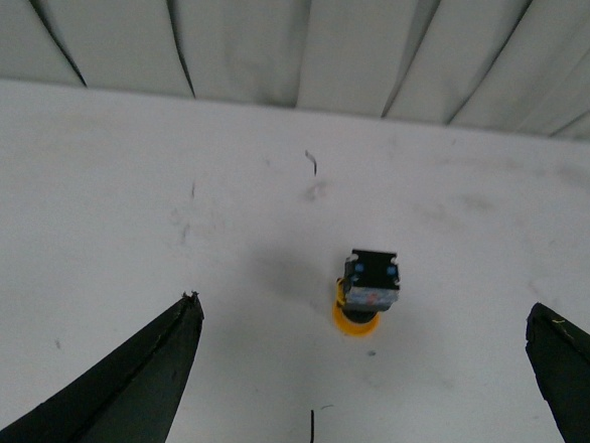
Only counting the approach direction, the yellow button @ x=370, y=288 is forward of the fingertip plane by thirteen centimetres.
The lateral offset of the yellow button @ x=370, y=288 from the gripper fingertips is two centimetres right.
